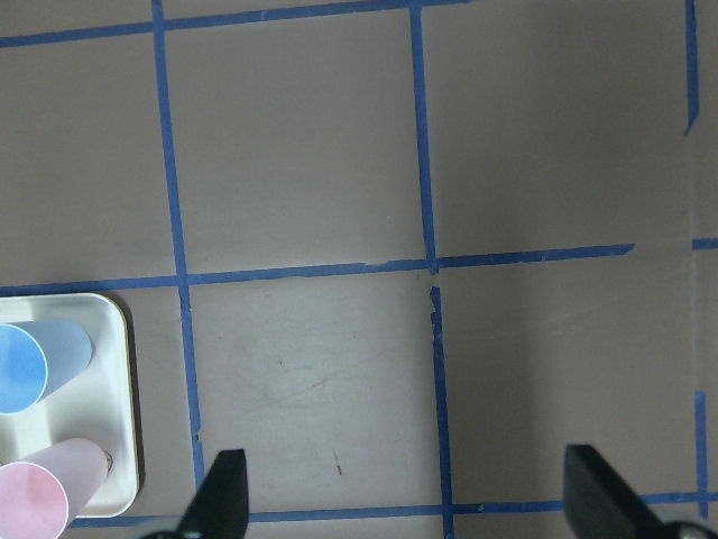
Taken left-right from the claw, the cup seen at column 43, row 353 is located 279 millimetres left.
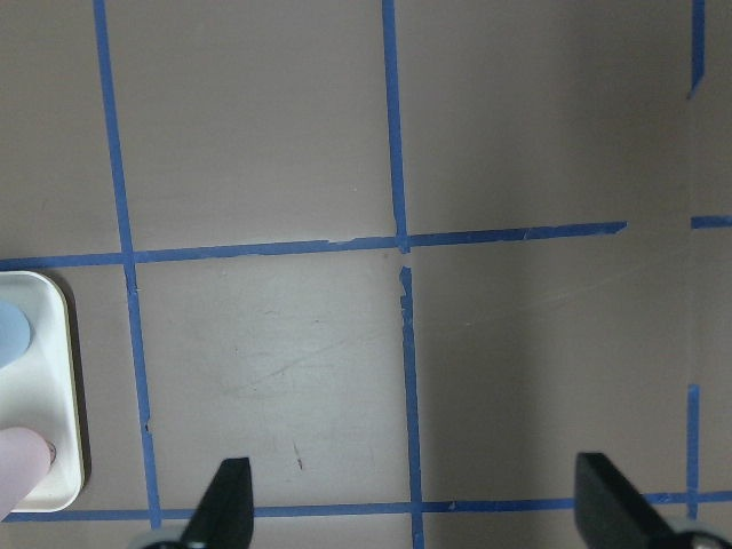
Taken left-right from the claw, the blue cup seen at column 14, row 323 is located 320 millimetres left.
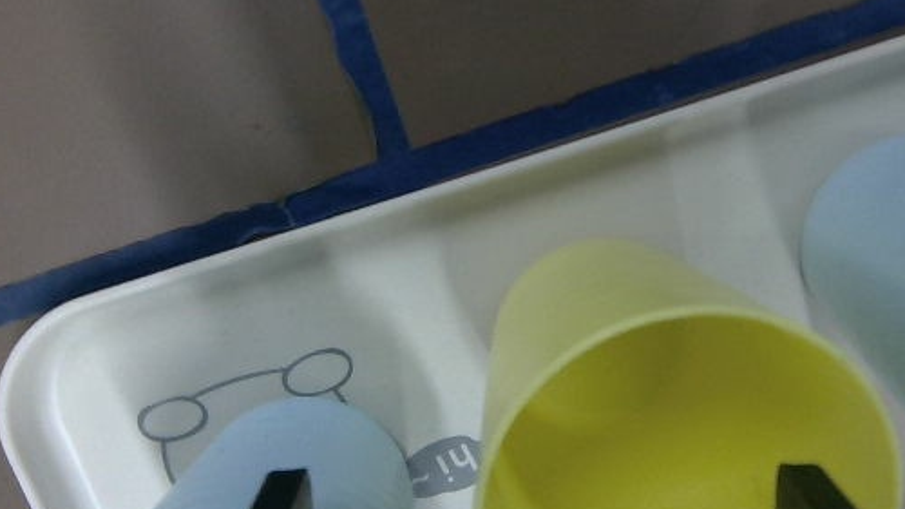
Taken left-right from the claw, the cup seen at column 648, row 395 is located 32 millimetres right.
